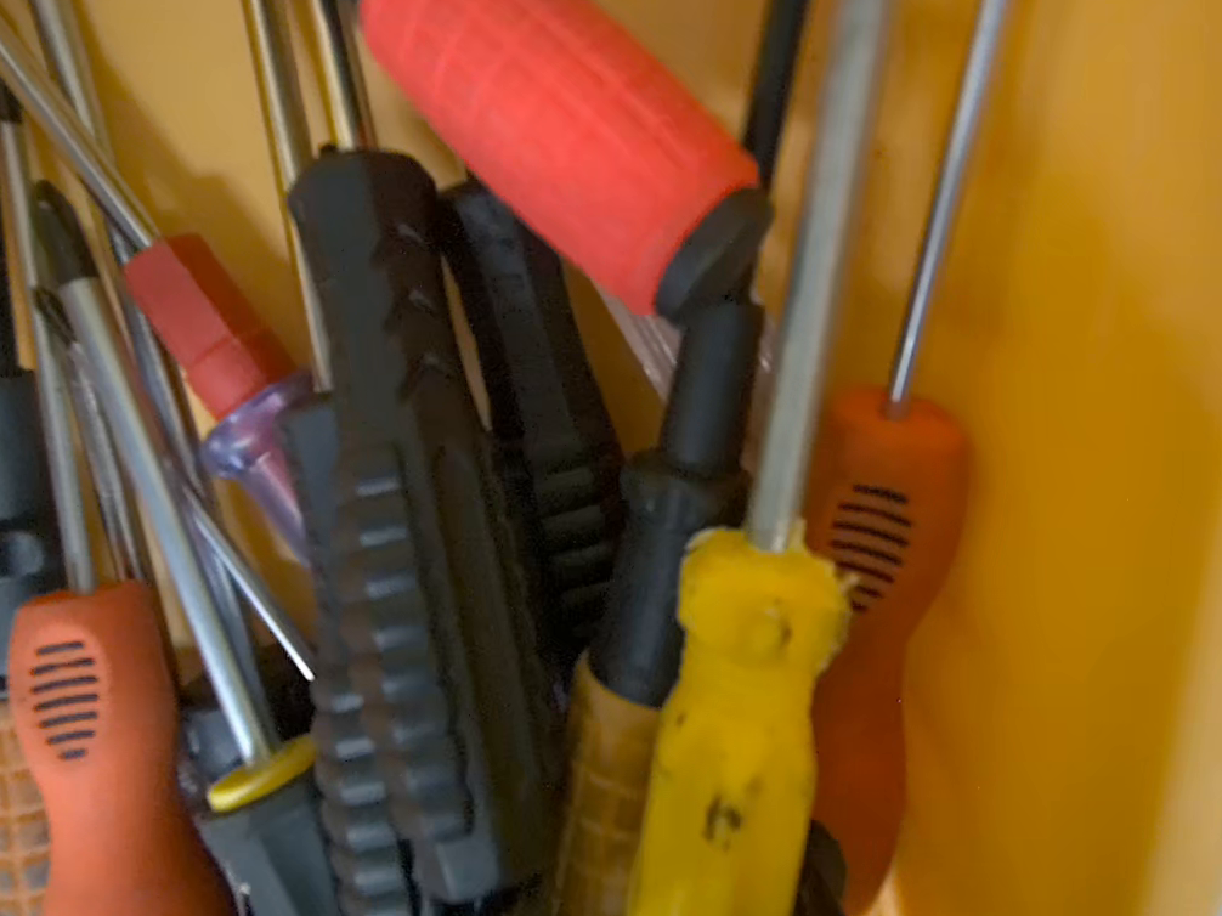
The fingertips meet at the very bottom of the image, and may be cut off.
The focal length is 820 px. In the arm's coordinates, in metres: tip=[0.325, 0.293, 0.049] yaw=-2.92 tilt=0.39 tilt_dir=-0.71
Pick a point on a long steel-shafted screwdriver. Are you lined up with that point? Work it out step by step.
Long steel-shafted screwdriver: at (717, 784)
Spot straight below the gripper: (637, 911)
Offset right in the picture ≈ 0.011 m
Offset up in the picture ≈ 0.025 m
Picture right, in the arm's axes = (cos(yaw), sin(yaw)) = (cos(-2.92), sin(-2.92)) = (-0.976, -0.220)
Picture up, in the arm's axes = (-sin(yaw), cos(yaw)) = (0.220, -0.976)
Move = offset right × picture right + offset up × picture up = 0.011 × (-0.976, -0.220) + 0.025 × (0.220, -0.976) = (-0.005, -0.027) m
New position = tip + move = (0.325, 0.293) + (-0.005, -0.027) = (0.320, 0.266) m
Length of the move = √((-0.005)² + (-0.027)²) = 0.027 m
Lined up (within 0.02 m)? 0.027 ≥ 0.02, so no
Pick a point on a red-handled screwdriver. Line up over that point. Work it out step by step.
Red-handled screwdriver: at (550, 92)
Spot straight below the gripper: (637, 911)
Offset right in the picture ≈ -0.008 m
Offset up in the picture ≈ 0.084 m
Picture right, in the arm's axes = (cos(yaw), sin(yaw)) = (cos(-2.92), sin(-2.92)) = (-0.976, -0.220)
Picture up, in the arm's axes = (-sin(yaw), cos(yaw)) = (0.220, -0.976)
Move = offset right × picture right + offset up × picture up = -0.008 × (-0.976, -0.220) + 0.084 × (0.220, -0.976) = (0.026, -0.080) m
New position = tip + move = (0.325, 0.293) + (0.026, -0.080) = (0.351, 0.213) m
Length of the move = √(0.026² + (-0.080)²) = 0.084 m
Lined up before the move (within 0.02 m)? 0.084 ≥ 0.02, so no
